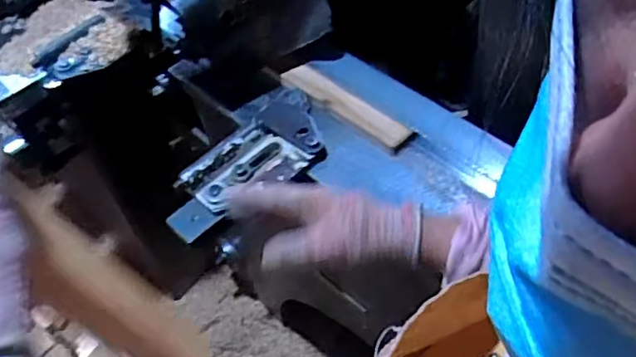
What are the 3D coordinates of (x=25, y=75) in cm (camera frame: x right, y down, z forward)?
(-47.9, -16.9, 99.9)

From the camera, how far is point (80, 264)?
1379 mm

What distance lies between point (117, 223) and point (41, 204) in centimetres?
17.4

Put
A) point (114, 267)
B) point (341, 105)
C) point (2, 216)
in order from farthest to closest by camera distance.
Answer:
point (114, 267), point (341, 105), point (2, 216)

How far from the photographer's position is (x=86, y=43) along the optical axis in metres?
1.006

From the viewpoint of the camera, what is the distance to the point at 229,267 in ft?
5.110

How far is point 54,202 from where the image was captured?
1224 mm

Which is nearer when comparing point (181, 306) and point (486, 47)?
point (486, 47)

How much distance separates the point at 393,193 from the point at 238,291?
0.839 meters

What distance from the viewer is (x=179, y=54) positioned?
102.0cm

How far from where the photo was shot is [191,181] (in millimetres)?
811

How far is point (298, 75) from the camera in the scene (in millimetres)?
932

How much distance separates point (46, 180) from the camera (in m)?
1.168

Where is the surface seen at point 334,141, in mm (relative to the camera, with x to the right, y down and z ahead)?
(22, -51, 847)

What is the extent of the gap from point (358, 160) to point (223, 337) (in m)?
0.837

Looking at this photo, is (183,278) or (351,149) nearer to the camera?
(351,149)

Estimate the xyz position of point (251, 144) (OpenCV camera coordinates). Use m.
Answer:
(-0.093, -0.047, 0.846)

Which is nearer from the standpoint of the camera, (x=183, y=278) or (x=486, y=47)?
(x=486, y=47)

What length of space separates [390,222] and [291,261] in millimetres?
95

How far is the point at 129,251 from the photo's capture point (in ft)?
4.646

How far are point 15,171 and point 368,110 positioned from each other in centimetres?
67.3

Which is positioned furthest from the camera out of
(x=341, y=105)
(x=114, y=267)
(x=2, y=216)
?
(x=114, y=267)

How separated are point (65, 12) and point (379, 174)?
670mm
